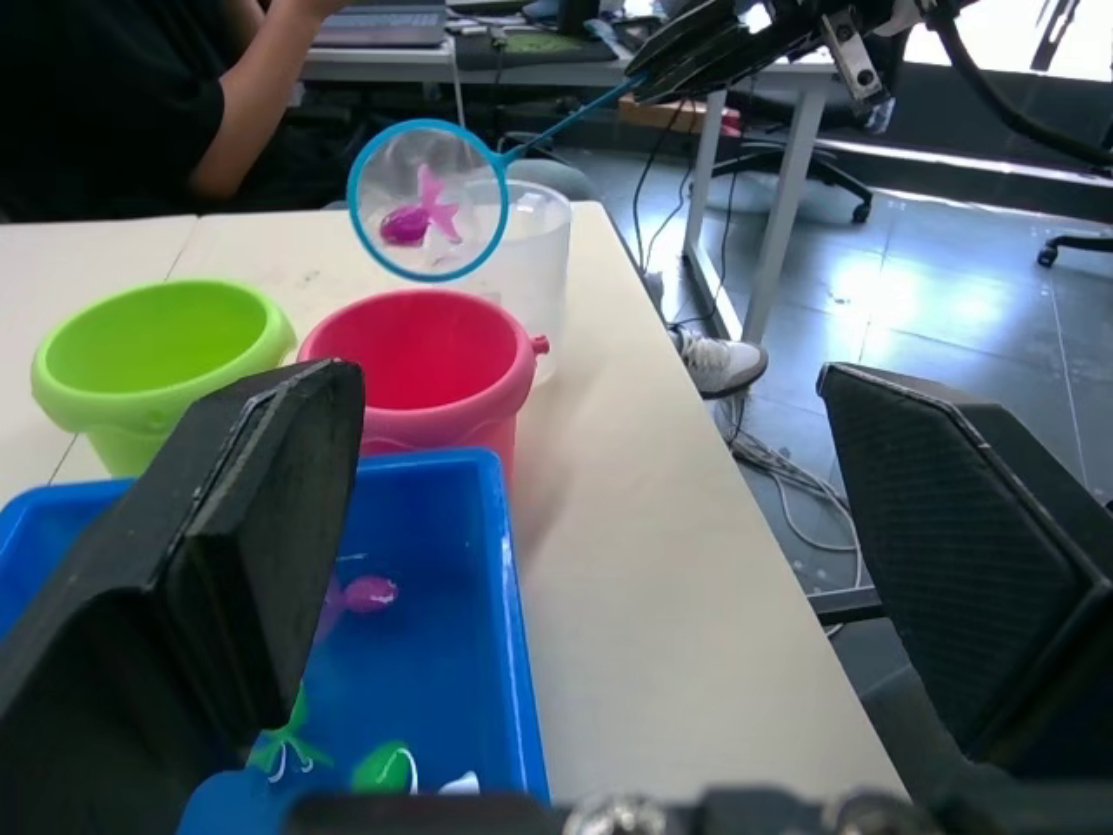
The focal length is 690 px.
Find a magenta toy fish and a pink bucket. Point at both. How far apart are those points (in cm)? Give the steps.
Magenta toy fish: pixel (404, 227), depth: about 34.9 cm
Pink bucket: pixel (446, 360), depth: about 37.3 cm
Difference in the image plane: about 6.9 cm
Depth difference = 37.3 - 34.9 = 2.4 cm
Distance = sqrt(difference in the image plane^2 + depth difference^2) = sqrt(6.9^2 + 2.4^2) = 7.3 cm
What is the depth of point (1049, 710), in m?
0.06
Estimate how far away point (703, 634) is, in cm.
31.9
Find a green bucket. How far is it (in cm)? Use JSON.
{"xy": [126, 366], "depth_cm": 36.3}
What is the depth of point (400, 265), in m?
0.36
